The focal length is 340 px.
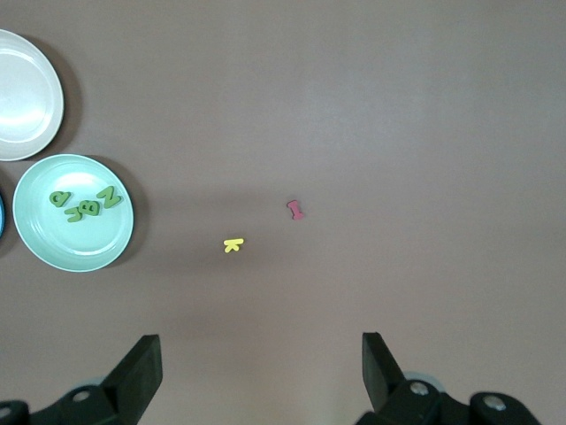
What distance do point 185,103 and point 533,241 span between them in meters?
0.65

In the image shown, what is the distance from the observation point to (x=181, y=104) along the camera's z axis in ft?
1.84

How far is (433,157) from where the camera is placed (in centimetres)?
57.9

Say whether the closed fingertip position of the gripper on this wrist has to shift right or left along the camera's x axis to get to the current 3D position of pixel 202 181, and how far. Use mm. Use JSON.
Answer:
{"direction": "left", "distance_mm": 130}

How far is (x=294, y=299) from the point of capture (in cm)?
62.2

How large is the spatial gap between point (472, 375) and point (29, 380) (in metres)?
0.85

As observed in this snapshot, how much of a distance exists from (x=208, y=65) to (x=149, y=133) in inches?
5.79

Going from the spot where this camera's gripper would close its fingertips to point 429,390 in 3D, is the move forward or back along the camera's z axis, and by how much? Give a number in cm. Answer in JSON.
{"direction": "back", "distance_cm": 6.2}

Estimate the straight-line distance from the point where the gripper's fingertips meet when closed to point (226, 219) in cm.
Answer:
44.4

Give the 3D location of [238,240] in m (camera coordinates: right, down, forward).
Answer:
(-0.080, 0.046, 0.593)

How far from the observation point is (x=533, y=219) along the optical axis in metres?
0.60

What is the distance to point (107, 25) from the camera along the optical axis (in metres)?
0.54

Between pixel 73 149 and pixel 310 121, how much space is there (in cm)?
40.3

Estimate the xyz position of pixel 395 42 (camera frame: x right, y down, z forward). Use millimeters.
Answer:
(179, -275, 547)

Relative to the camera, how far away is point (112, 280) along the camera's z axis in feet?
2.02

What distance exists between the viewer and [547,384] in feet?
2.15

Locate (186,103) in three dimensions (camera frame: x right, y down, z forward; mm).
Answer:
(-163, -182, 562)

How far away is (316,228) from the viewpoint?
59.9 centimetres

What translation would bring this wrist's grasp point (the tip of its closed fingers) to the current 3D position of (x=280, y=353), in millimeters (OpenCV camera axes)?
(3, 203, 477)

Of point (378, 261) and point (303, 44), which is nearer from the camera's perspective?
point (303, 44)

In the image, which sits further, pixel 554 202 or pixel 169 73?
pixel 554 202

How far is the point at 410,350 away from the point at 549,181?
0.39 metres

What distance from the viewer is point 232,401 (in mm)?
658

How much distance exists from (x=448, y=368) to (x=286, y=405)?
31.8 centimetres
